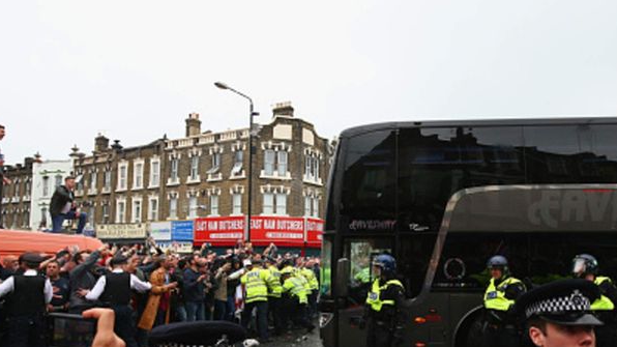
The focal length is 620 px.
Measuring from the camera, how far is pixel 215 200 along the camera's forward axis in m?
41.6

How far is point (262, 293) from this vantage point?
577 inches

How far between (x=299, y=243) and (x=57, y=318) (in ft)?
121

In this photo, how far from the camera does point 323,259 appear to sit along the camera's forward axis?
439 inches

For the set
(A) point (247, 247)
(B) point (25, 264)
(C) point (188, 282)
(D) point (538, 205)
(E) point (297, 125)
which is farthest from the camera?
(E) point (297, 125)

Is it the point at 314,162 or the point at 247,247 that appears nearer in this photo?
the point at 247,247

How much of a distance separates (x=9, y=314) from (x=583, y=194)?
344 inches

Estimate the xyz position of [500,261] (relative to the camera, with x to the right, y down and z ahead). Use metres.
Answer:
(2.80, 1.28, 9.13)

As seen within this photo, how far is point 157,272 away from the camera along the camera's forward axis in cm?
1180

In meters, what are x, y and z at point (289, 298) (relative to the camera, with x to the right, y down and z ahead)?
(-0.52, 3.37, 16.83)

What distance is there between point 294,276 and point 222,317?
7.95ft

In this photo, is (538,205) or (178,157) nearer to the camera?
(538,205)

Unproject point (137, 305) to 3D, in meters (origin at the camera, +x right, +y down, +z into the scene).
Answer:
(-3.17, 2.43, 11.53)

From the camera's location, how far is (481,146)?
34.7ft

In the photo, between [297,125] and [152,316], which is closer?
[152,316]

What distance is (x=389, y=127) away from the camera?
35.4 feet

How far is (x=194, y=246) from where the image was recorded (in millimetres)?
41270

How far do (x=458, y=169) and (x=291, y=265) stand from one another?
869 centimetres

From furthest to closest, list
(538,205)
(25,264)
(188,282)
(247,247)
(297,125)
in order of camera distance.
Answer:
(297,125) > (247,247) > (188,282) > (538,205) > (25,264)

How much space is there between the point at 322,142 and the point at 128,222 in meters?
15.4

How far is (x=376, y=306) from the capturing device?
964 centimetres

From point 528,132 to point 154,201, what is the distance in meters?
37.3

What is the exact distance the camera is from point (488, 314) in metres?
9.12
